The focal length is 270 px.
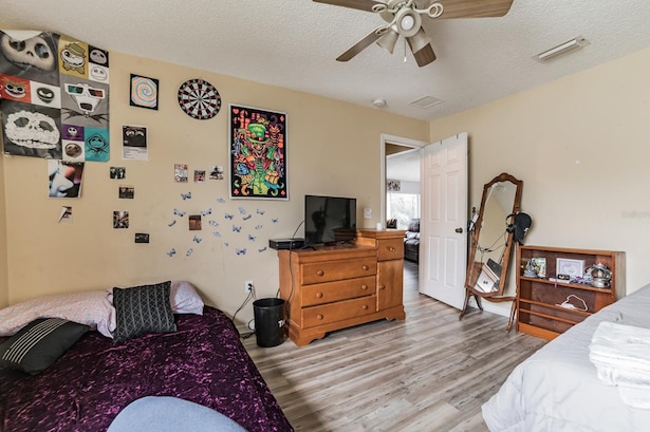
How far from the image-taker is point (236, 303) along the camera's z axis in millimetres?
2710

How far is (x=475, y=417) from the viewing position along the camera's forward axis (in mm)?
1618

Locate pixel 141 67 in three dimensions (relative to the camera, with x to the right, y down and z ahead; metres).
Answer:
(-1.58, -1.28, 2.32)

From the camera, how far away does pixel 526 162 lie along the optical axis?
121 inches

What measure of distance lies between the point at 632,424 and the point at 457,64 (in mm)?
2613

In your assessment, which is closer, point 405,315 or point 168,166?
point 168,166

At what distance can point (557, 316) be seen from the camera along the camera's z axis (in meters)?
2.76

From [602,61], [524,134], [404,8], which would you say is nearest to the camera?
[404,8]

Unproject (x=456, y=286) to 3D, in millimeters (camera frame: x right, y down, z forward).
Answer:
(1641, 888, 3459)

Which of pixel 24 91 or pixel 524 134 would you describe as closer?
pixel 24 91

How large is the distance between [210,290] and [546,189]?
3.57 metres

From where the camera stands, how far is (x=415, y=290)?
4289mm

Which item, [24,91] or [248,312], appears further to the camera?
[248,312]

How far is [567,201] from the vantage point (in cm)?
277

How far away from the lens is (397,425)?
156 centimetres

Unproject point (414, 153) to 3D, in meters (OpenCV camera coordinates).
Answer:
(1.92, -1.33, 5.86)

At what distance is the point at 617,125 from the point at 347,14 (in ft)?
8.53

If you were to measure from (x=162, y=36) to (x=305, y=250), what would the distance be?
81.6 inches

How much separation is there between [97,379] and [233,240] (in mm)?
1519

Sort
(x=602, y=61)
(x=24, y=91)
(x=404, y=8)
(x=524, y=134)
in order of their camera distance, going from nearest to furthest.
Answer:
(x=404, y=8), (x=24, y=91), (x=602, y=61), (x=524, y=134)

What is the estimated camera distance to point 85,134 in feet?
6.95

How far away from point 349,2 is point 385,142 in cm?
237

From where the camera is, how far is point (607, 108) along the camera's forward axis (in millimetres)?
2523
